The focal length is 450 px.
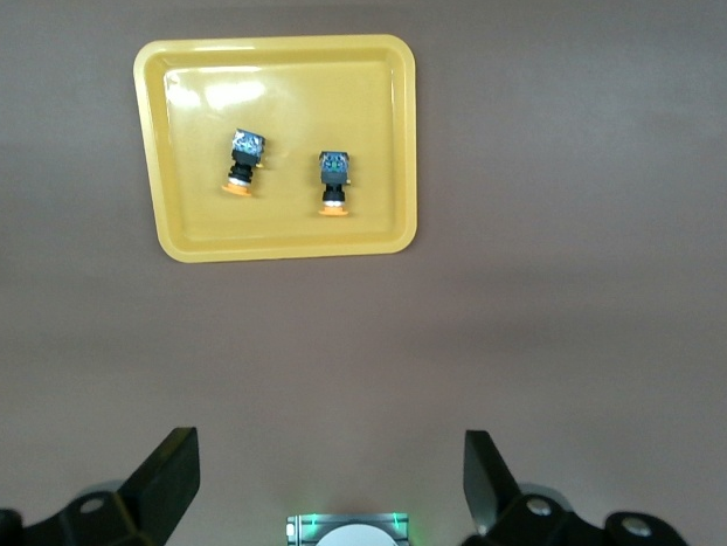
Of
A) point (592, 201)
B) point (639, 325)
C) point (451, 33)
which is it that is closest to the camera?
point (451, 33)

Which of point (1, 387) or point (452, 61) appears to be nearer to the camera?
point (452, 61)

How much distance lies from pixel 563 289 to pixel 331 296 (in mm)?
336

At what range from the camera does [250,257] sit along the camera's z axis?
59.7 cm

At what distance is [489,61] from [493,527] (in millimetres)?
587

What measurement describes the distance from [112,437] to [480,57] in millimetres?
749

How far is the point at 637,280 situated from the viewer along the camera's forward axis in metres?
0.652

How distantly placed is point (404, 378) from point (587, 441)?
321mm

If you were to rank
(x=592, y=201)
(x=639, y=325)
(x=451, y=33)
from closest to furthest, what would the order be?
(x=451, y=33), (x=592, y=201), (x=639, y=325)

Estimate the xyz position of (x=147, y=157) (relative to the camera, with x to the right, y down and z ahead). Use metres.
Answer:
(-0.265, -0.142, 0.555)

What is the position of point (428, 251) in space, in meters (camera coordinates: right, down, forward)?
(0.090, -0.029, 0.628)

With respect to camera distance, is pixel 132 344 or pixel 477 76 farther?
pixel 132 344

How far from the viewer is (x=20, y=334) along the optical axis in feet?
2.073

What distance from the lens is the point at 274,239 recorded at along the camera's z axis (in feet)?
2.007

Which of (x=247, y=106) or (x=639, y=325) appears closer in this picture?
(x=247, y=106)

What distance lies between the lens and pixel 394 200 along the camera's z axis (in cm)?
60.9

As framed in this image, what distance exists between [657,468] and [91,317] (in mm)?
910

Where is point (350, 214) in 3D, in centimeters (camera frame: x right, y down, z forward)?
(-1.8, -7.9, 61.2)

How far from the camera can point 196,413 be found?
0.673 metres

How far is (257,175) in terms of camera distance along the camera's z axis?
59.3cm

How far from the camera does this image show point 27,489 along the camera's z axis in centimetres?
69.2

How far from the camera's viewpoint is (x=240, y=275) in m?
0.625

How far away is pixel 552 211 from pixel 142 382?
635 millimetres
